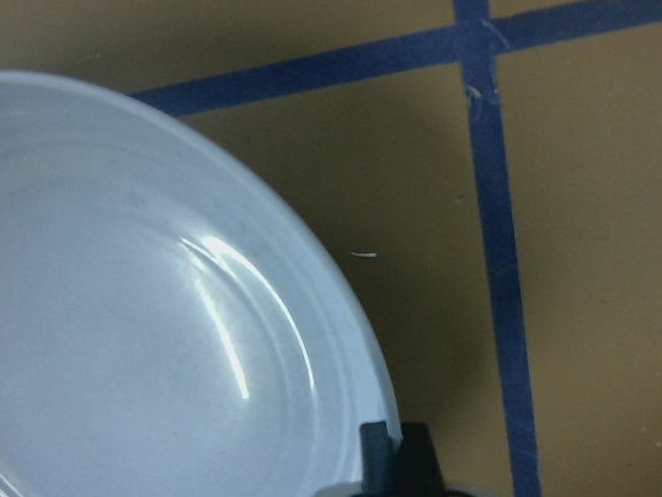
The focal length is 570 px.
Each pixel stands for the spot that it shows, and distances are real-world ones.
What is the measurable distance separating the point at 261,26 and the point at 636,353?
15.8 centimetres

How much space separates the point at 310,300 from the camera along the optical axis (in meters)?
0.168

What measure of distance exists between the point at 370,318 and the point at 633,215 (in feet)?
0.291

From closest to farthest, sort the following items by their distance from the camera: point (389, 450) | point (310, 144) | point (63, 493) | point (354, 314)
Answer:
1. point (389, 450)
2. point (354, 314)
3. point (310, 144)
4. point (63, 493)

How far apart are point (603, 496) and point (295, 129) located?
0.549ft

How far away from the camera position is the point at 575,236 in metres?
0.177

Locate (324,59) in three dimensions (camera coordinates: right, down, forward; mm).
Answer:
(-2, -57, 174)

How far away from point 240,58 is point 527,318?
0.405 ft

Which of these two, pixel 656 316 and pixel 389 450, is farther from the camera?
pixel 656 316

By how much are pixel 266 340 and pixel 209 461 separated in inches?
1.93

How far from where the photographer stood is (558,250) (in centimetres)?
17.9

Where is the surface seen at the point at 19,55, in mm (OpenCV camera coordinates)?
(-100, -62, 188)

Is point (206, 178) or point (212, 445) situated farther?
point (212, 445)

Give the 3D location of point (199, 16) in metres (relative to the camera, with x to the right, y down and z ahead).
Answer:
(-0.040, -0.070, 0.176)

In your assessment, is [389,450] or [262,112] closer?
[389,450]

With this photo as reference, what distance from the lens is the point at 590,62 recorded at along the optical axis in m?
0.162

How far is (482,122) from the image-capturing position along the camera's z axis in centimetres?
17.2

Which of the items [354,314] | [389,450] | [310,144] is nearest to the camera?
[389,450]

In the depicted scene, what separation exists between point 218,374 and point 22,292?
6.7cm

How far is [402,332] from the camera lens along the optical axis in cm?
19.4

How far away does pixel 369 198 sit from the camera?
18.3cm

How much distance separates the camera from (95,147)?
0.167 m

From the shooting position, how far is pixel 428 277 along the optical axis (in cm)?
18.8
